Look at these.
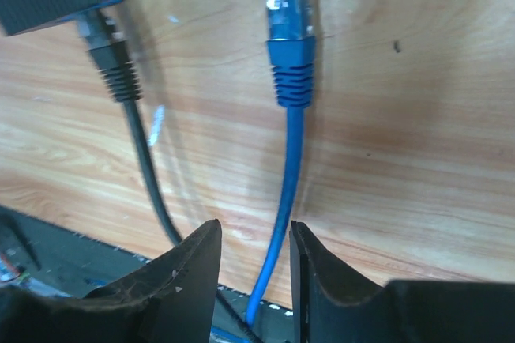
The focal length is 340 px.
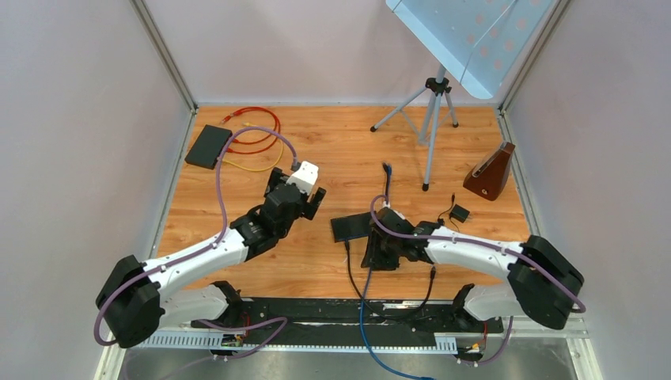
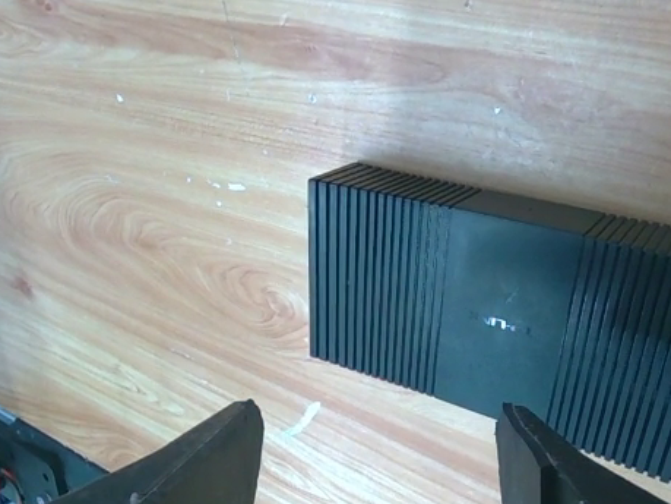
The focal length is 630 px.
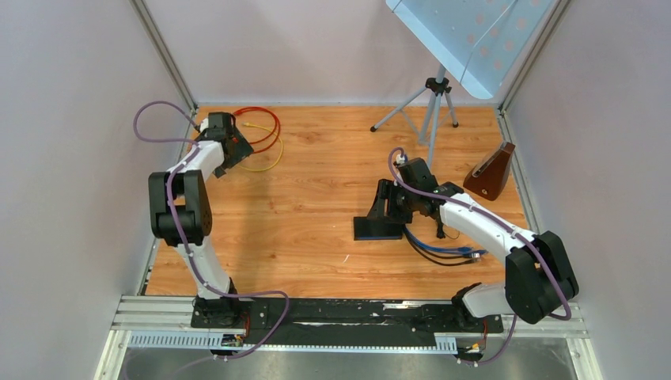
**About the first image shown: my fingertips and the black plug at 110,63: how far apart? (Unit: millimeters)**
Approximately 86 mm.

